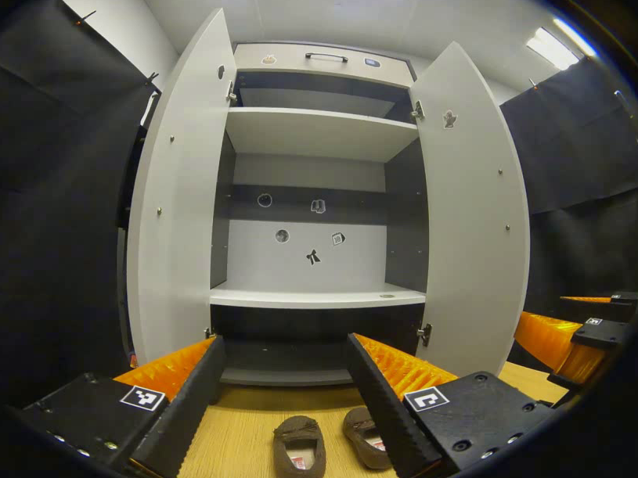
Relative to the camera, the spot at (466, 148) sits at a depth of 0.380 meters.
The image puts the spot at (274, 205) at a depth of 0.742 meters.
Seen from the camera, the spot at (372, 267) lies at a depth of 0.767 meters.
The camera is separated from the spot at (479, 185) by 0.360 meters.
